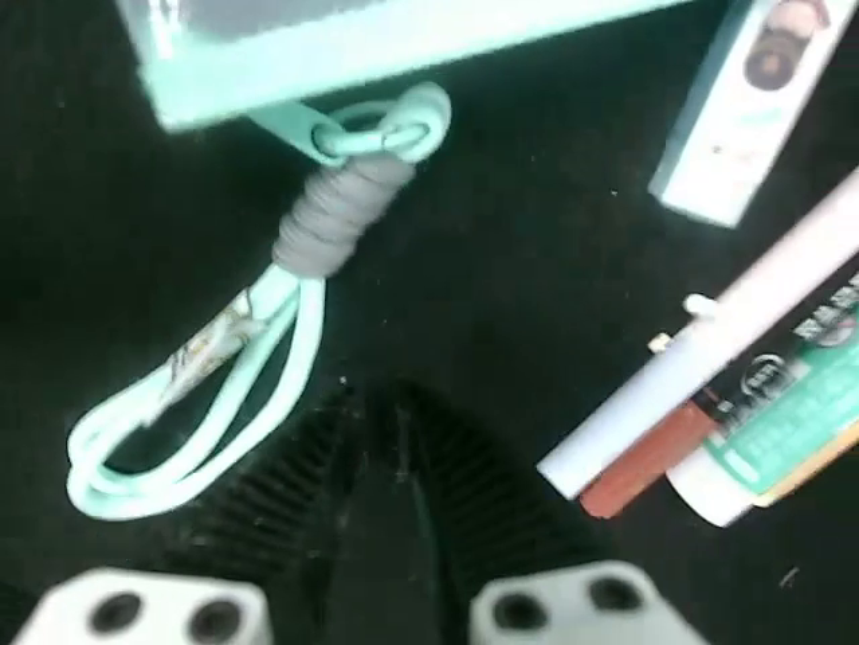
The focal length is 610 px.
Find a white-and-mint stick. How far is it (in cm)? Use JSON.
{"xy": [745, 114], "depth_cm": 11.2}
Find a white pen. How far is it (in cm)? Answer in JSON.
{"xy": [712, 336], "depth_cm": 13.7}
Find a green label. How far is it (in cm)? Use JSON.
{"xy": [772, 437], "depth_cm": 14.0}
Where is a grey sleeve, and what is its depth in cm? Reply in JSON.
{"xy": [342, 215], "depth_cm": 12.6}
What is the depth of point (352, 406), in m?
0.12
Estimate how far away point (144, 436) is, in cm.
16.6
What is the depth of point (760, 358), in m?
0.14
